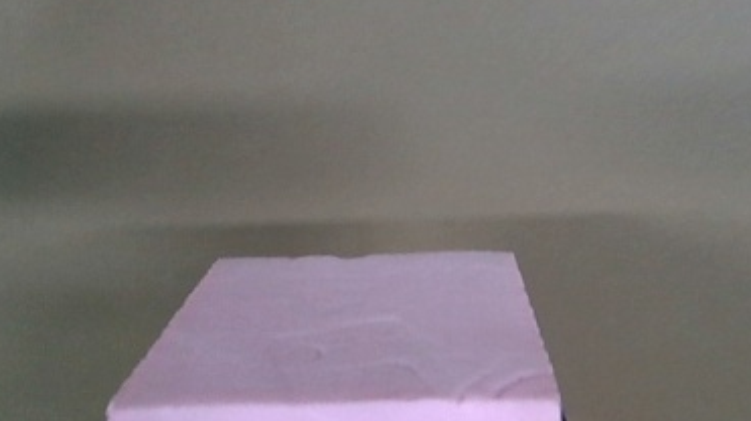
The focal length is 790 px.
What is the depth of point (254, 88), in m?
0.245
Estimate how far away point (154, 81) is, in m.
0.246
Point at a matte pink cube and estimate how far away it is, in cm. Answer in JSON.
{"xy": [373, 375], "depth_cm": 11.1}
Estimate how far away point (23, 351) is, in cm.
26.5
